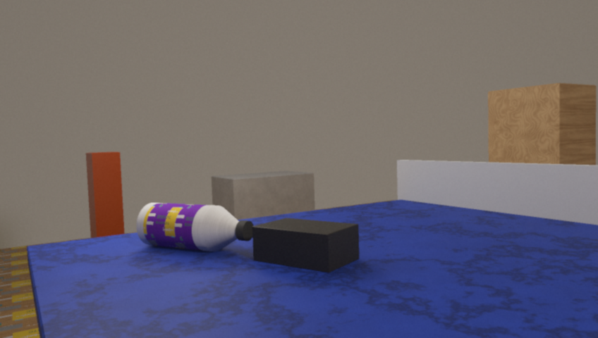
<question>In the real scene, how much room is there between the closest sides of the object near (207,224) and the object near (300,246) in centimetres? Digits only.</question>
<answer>3</answer>
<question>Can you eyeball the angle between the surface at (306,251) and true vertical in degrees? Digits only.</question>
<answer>0</answer>
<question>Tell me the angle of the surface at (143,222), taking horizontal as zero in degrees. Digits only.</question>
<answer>75</answer>
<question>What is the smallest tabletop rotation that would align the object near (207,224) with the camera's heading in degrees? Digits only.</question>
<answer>62</answer>
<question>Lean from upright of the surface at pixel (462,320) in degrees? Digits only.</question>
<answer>90</answer>
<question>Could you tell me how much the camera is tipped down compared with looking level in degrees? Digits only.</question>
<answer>4</answer>
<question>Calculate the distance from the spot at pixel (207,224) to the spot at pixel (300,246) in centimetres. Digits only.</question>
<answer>16</answer>
